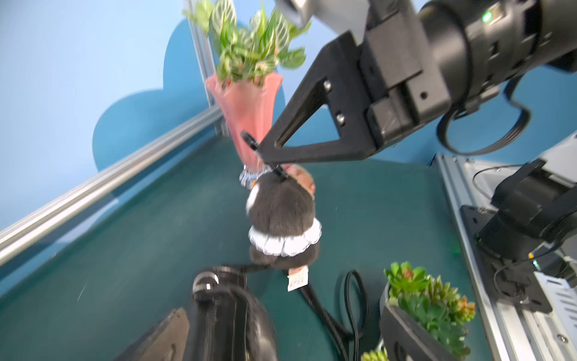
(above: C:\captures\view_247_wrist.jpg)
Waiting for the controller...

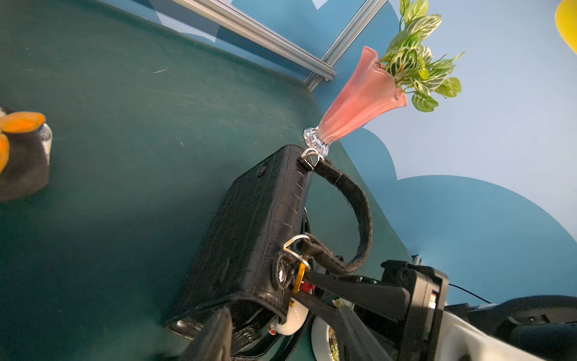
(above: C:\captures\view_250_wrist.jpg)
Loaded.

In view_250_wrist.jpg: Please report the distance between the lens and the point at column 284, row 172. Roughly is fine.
20 centimetres
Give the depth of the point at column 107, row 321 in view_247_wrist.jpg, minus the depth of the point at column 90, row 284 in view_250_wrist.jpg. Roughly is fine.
11 centimetres
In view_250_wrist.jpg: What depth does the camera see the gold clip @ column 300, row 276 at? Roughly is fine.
14 centimetres
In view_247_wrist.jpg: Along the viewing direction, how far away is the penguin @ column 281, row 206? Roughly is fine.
17 centimetres
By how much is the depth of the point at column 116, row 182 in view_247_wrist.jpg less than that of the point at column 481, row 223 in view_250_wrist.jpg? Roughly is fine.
15 centimetres
